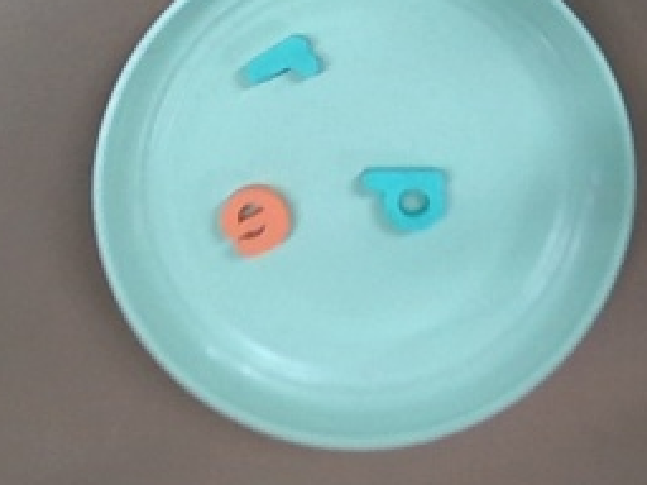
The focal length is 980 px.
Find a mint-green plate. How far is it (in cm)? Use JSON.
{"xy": [370, 332], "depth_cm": 39.6}
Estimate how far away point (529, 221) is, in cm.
39.0
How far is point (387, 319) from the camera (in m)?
0.396
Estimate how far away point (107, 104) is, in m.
0.336
